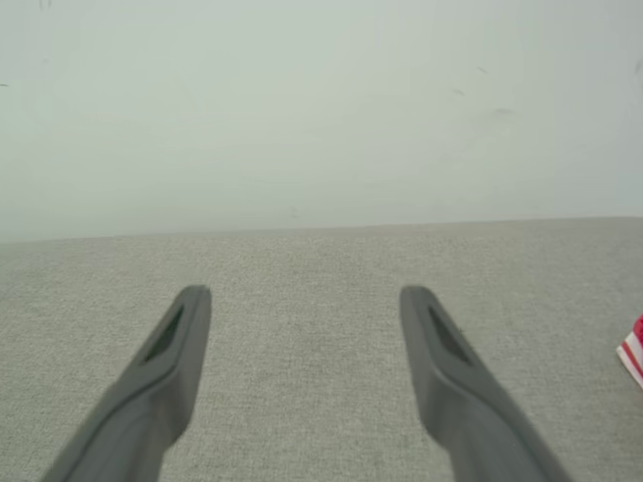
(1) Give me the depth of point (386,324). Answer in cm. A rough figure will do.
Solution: 35 centimetres
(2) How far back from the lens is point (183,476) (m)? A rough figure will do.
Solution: 0.25 metres
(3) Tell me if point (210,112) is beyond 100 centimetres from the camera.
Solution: no
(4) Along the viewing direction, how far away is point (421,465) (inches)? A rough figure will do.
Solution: 10 inches
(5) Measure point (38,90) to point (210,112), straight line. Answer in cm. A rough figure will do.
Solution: 24 centimetres
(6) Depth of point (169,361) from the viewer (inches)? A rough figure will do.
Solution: 3 inches
